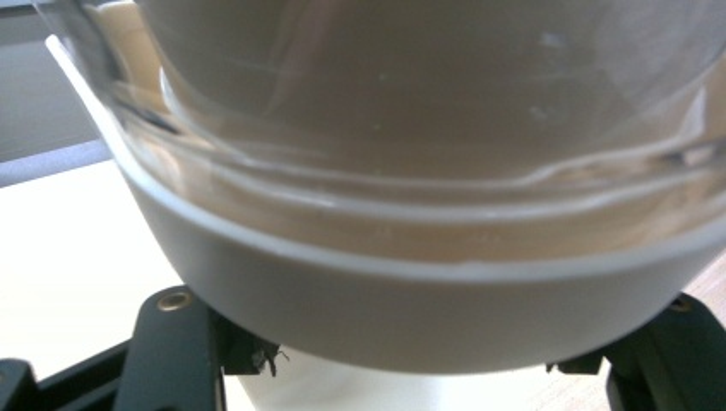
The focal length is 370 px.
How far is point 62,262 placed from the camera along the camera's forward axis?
29.5 cm

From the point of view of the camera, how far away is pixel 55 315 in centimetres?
25.7

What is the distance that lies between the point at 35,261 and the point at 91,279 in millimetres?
65

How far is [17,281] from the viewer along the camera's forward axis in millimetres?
284

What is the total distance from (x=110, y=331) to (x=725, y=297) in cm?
39.4

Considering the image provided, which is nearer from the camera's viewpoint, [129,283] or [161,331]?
[161,331]

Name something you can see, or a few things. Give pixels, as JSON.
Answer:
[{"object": "white cup", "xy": [411, 315]}]

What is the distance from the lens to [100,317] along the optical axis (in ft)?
0.829

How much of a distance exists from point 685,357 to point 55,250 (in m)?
0.393

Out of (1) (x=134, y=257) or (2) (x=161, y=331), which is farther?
(1) (x=134, y=257)

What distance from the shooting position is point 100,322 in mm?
250

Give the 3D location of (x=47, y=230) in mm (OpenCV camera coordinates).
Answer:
(-278, 23, 325)

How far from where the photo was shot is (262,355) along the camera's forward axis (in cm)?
7.3

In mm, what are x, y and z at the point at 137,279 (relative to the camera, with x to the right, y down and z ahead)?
(-168, 56, 276)

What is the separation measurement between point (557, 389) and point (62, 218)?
1.346 ft

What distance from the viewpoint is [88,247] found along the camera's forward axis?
30.6cm

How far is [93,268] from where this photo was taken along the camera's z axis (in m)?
0.288
